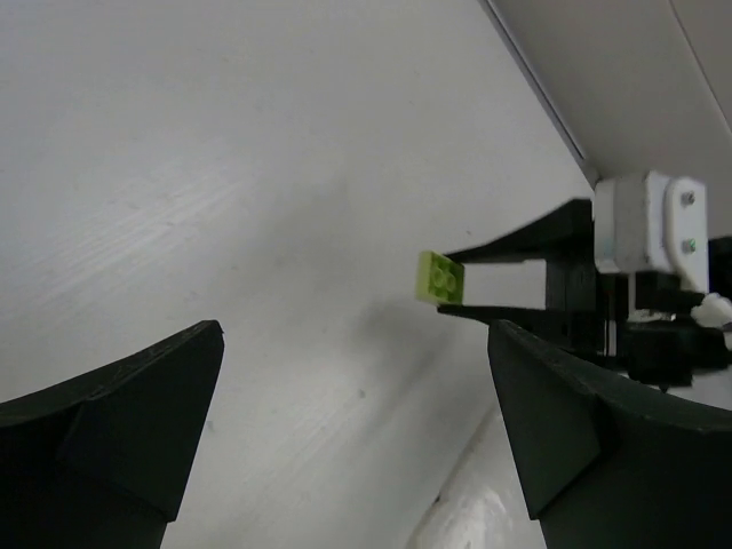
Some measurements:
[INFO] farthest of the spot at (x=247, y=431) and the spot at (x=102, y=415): the spot at (x=247, y=431)
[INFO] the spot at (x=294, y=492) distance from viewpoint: 32 centimetres
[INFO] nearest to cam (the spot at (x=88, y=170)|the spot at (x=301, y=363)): the spot at (x=88, y=170)
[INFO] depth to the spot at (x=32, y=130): 28 centimetres
